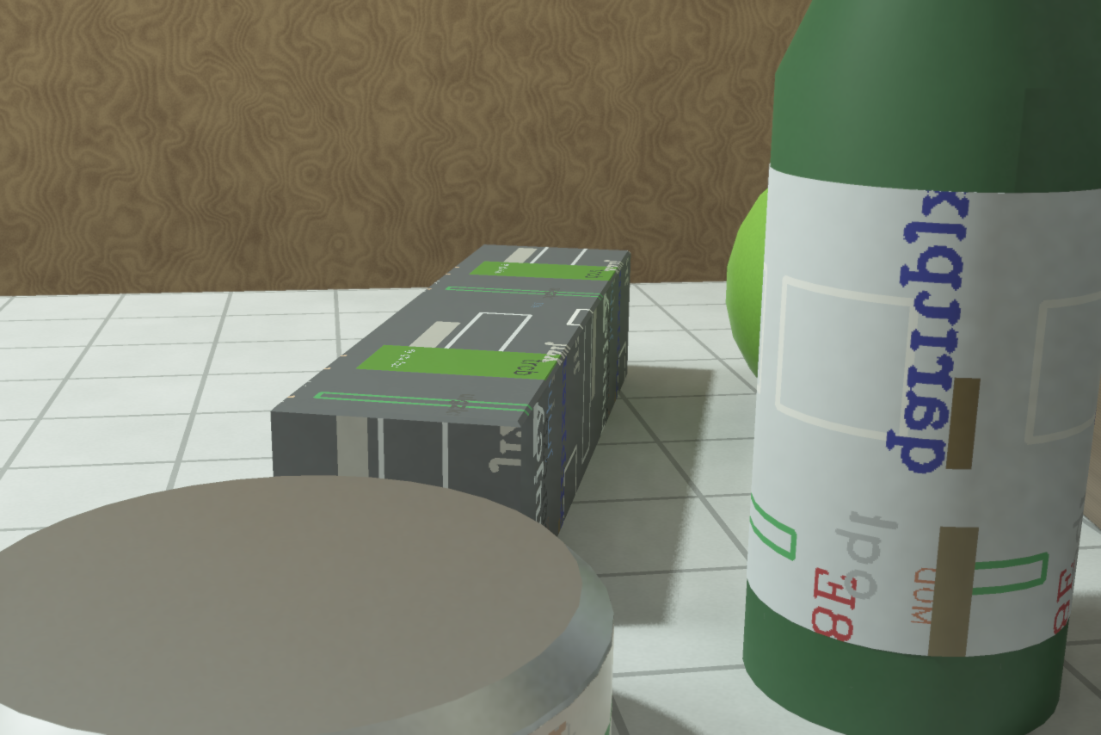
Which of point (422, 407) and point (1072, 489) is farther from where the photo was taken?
point (422, 407)

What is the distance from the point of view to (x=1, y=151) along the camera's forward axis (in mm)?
595

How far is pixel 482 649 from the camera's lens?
149 mm

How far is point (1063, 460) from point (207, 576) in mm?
119

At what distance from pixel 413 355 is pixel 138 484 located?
80 mm

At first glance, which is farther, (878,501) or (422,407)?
(422,407)

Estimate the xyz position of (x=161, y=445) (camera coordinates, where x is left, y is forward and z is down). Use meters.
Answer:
(0.096, 0.325, 0.019)

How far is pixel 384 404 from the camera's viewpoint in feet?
0.757

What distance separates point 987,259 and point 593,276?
174 millimetres

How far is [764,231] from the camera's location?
1.070ft

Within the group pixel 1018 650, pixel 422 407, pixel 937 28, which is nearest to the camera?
pixel 937 28

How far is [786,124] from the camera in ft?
0.626

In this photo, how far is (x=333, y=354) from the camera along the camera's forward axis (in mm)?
413

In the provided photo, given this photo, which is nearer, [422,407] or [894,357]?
[894,357]

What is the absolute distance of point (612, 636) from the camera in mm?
164

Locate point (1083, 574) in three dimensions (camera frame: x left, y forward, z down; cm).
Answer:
(-10.4, 25.7, 4.0)

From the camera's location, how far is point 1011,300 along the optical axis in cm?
17.8

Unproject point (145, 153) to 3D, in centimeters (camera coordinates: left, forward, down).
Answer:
(18.5, 60.5, -9.8)

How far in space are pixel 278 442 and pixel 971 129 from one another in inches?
4.93

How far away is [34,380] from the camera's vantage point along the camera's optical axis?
380mm

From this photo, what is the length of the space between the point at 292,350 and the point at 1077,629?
0.258 meters

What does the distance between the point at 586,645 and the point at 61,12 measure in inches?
20.38

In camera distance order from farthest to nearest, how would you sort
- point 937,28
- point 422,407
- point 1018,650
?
point 422,407 > point 1018,650 > point 937,28
